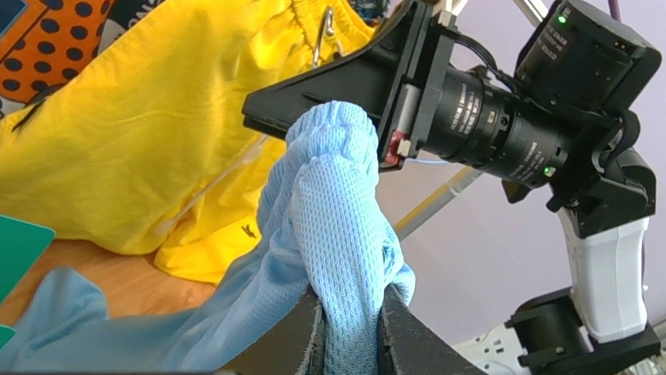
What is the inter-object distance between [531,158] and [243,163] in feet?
1.189

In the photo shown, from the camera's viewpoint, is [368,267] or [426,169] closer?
[368,267]

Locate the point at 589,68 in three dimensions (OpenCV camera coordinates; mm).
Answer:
(150, -70, 290)

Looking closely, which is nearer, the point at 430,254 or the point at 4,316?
the point at 4,316

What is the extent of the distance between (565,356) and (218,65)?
0.432 m

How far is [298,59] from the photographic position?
49.1cm

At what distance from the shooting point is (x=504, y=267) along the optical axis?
808 mm

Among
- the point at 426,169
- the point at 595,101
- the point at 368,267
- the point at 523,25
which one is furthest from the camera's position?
the point at 426,169

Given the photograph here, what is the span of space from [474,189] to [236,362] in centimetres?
75.1

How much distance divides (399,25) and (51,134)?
295 mm

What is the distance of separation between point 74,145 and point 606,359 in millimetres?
528

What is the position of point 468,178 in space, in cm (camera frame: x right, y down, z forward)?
(16.1, -1.0, 59.1)

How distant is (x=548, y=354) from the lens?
0.499m

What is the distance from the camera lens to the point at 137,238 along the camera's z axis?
23.25 inches

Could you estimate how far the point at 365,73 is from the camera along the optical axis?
1.003 feet

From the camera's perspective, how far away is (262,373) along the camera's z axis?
2.97 inches

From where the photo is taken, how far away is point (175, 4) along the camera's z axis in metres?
0.377

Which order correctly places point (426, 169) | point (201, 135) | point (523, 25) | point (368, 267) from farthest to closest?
point (426, 169) → point (523, 25) → point (201, 135) → point (368, 267)

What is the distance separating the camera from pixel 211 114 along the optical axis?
448mm

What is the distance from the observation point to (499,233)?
79.8 centimetres

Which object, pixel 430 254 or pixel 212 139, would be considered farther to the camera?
pixel 430 254

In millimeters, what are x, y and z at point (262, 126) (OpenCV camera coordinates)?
(-41, -36, 301)

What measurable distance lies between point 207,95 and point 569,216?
0.309 m
